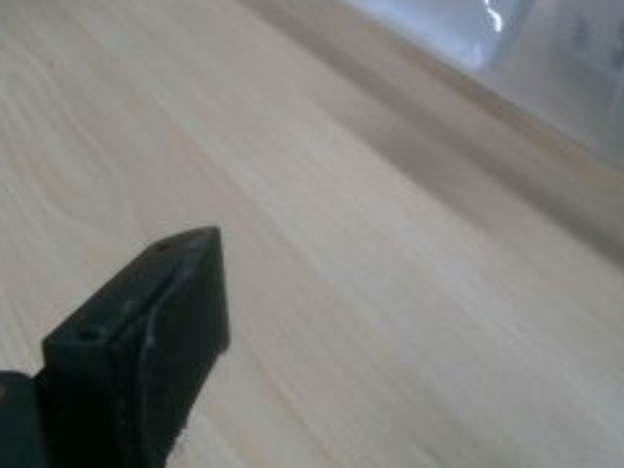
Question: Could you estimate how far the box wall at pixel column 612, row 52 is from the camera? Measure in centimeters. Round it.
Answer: The box wall at pixel column 612, row 52 sits about 20 centimeters away.

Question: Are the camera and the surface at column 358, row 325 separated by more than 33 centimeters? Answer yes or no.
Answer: no

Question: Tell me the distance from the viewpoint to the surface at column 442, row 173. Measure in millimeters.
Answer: Looks like 209 millimeters.

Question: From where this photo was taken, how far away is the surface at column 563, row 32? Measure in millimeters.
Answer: Looks like 214 millimeters.

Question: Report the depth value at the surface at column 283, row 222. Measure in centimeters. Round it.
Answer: 21 centimeters.

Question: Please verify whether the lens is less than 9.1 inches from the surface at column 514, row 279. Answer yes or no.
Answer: yes

